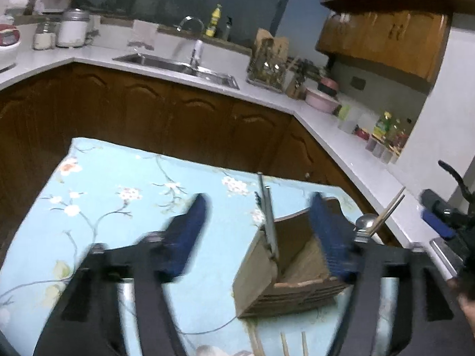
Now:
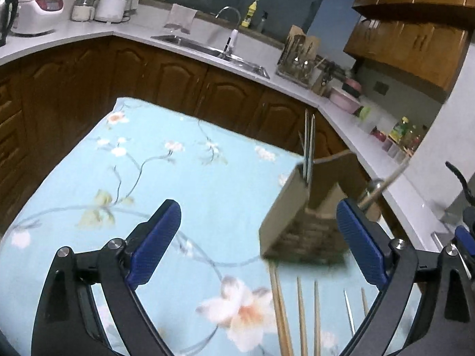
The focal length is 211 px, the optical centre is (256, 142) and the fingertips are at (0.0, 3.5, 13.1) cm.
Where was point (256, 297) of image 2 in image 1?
out of view
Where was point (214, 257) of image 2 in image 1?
[184, 327]
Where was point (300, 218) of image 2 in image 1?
[271, 292]
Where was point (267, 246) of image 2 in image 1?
[241, 310]
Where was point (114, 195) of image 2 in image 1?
[71, 265]
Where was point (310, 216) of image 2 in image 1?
[282, 287]
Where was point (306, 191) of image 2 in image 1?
[272, 264]
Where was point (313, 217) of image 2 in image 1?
[286, 287]
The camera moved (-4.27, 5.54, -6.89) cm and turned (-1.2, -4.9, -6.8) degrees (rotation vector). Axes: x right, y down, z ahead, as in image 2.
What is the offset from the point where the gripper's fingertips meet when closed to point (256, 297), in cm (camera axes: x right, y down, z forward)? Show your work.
In image 1: out of view, so can't triangulate
Depth ≈ 22.3 cm
Right of the camera ≈ 0.0 cm
Down from the camera ≈ 20.5 cm
Offset = (right, down, depth) - fingertips = (0.0, 20.5, 22.3) - (0.0, 3.5, 13.1) = (0.0, 17.0, 9.2) cm
Is that point where the fingertips would close? no
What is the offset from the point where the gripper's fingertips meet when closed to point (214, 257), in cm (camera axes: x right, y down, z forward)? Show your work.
In image 1: (184, 327)
Lens distortion: too large to triangulate
Depth ≈ 25.6 cm
Right of the camera ≈ -5.8 cm
Down from the camera ≈ 15.9 cm
Offset = (right, down, depth) - fingertips = (-5.8, 15.9, 25.6) - (0.0, 3.5, 13.1) = (-5.8, 12.4, 12.5) cm
Is that point where the fingertips would close? no
